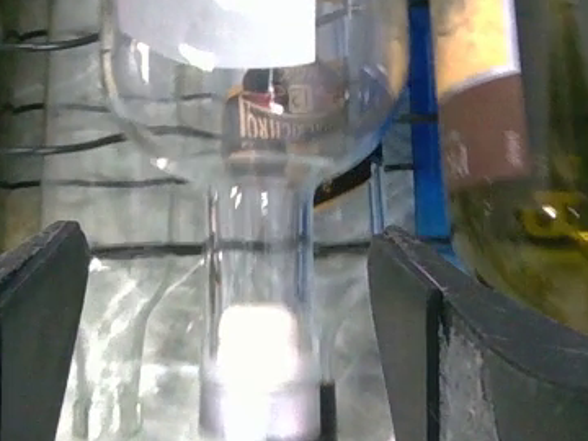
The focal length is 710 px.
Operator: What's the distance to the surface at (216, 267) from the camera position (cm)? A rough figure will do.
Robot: about 20 centimetres
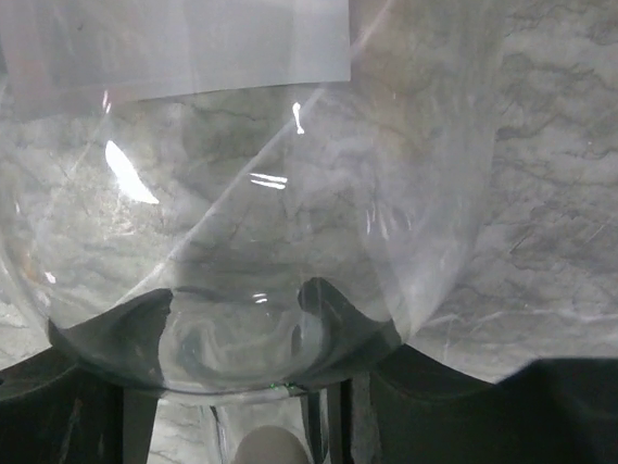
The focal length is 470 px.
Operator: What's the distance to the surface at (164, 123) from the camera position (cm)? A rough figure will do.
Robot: about 13 centimetres
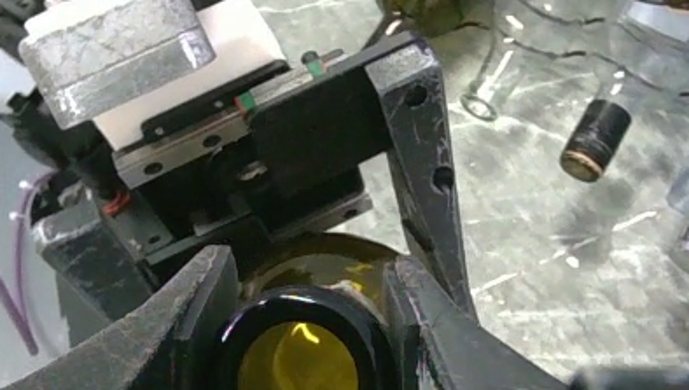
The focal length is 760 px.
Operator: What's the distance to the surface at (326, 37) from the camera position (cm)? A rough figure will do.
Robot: about 68 centimetres
